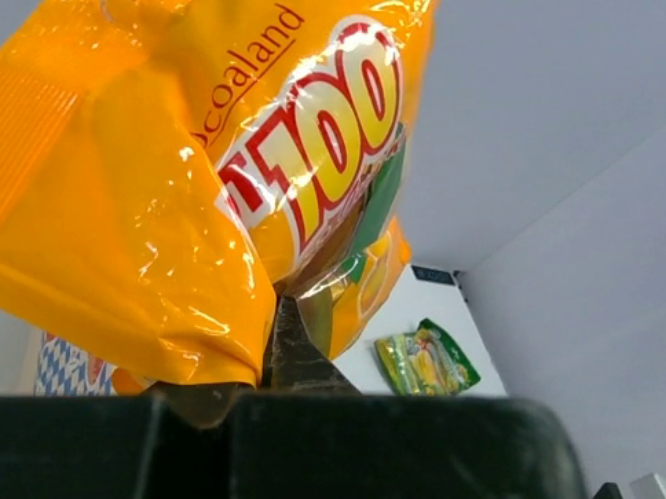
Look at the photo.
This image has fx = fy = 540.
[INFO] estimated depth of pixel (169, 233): 9.5 centimeters.
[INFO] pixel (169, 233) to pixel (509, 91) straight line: 71.1 centimeters.
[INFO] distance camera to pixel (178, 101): 10.3 centimeters.
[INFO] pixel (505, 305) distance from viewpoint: 104.2 centimeters.
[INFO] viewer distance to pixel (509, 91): 72.5 centimeters.
